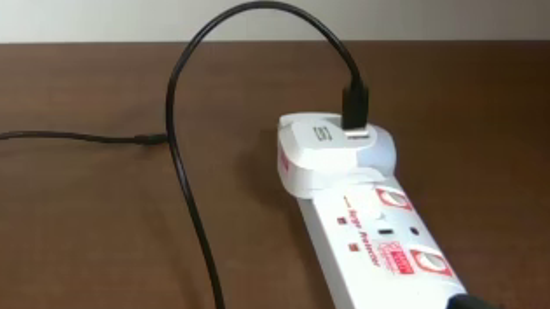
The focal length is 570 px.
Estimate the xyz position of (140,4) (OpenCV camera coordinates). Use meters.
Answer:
(-0.141, -0.158, 0.576)

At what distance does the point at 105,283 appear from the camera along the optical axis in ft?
1.035

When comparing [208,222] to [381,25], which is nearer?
[208,222]

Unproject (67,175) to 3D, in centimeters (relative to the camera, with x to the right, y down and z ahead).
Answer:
(-14.9, 1.6, 39.3)

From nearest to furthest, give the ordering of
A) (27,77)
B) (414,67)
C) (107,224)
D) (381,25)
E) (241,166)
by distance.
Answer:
1. (107,224)
2. (241,166)
3. (27,77)
4. (414,67)
5. (381,25)

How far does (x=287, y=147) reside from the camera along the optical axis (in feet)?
1.175

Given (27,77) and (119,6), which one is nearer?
(27,77)

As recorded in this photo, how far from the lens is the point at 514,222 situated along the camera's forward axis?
0.411 m

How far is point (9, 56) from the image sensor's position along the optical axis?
0.539 metres

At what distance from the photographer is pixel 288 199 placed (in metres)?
0.399

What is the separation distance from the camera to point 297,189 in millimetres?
361

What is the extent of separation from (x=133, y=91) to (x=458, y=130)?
0.927 feet

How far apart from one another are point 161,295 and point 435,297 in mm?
141

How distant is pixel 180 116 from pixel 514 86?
1.085ft

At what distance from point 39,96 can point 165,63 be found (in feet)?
0.445

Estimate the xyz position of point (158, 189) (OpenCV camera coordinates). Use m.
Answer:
(-0.082, 0.025, 0.392)

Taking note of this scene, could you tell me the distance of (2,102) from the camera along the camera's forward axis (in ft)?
1.528

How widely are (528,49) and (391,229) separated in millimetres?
430

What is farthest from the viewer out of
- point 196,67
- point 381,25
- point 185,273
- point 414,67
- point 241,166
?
point 381,25

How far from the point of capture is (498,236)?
0.396 metres

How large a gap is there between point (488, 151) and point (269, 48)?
243mm

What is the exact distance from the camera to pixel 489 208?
421 mm

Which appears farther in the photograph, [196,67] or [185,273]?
[196,67]
